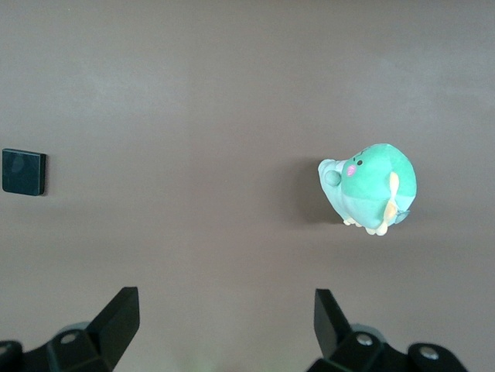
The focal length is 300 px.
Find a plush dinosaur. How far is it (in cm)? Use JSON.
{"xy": [371, 187], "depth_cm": 41.5}
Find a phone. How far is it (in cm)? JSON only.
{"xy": [24, 171], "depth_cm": 56.8}
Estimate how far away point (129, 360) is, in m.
0.656
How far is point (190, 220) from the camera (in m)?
0.602
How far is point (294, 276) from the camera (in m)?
0.620
